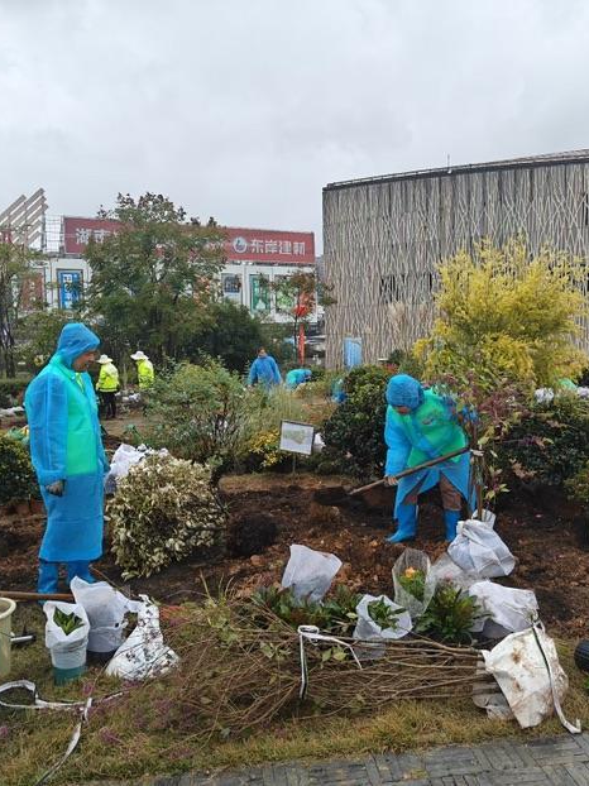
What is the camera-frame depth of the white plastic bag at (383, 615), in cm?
356.8
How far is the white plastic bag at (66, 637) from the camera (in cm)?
363.9
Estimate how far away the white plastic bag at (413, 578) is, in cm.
387.5
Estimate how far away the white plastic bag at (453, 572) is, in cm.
440.2
